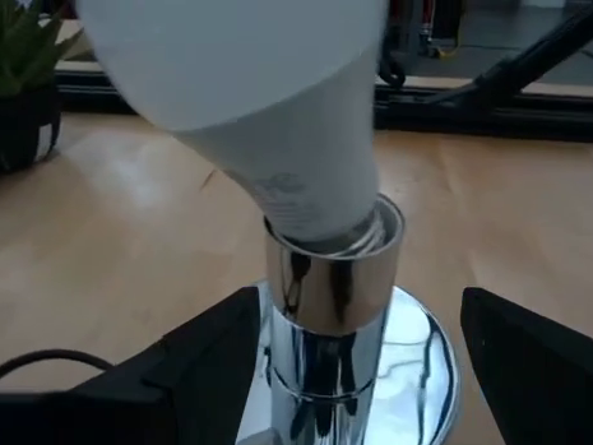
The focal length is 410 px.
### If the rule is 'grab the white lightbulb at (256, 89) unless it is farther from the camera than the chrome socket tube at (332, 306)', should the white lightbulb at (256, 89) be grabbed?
Yes

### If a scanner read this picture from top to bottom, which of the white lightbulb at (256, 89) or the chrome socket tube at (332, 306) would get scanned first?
The white lightbulb

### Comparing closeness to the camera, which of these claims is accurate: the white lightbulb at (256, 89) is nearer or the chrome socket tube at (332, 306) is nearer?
The white lightbulb is nearer

